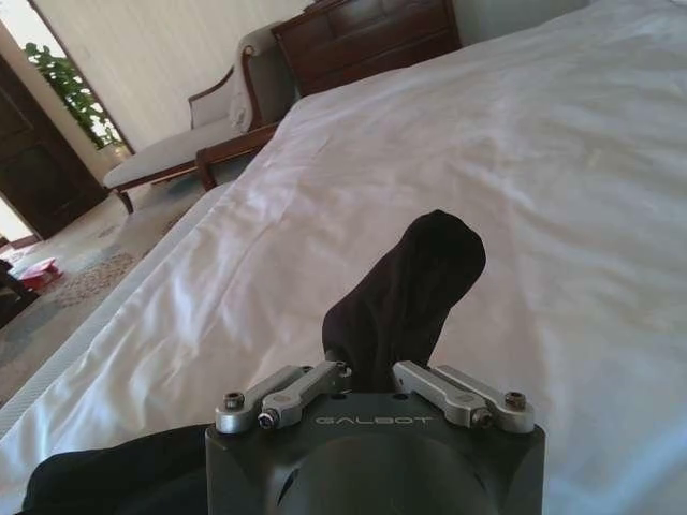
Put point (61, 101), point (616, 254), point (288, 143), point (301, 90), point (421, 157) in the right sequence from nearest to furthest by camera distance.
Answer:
point (616, 254) → point (421, 157) → point (288, 143) → point (301, 90) → point (61, 101)

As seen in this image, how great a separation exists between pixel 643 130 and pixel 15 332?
3.159 metres

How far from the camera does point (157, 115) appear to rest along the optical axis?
13.027 feet

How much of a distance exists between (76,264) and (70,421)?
315.5 cm

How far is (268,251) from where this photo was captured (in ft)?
2.162

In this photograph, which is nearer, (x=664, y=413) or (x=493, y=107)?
(x=664, y=413)

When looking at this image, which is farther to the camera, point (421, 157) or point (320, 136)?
point (320, 136)

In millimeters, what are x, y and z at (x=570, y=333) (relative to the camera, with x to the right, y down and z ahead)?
(204, 63, 366)

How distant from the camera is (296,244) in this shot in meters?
0.655

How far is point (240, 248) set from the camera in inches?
28.14

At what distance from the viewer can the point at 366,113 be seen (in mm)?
1093

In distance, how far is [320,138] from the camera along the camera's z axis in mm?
1060

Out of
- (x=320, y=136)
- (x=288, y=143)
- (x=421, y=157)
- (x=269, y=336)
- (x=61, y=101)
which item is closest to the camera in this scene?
(x=269, y=336)

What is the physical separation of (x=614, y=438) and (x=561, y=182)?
0.350m

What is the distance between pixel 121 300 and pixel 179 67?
3.132 metres

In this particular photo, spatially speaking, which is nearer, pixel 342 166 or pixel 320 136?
pixel 342 166

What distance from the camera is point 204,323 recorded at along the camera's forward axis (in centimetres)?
57.4

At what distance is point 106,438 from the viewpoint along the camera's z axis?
45.1 cm

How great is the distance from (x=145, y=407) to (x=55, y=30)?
4548 mm

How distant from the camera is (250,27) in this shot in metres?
3.323

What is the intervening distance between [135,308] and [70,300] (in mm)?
2336

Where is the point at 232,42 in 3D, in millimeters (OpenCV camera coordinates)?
(-867, -1796, 3416)

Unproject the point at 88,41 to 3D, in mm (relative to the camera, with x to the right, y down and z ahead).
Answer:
(-2210, -1952, 3685)
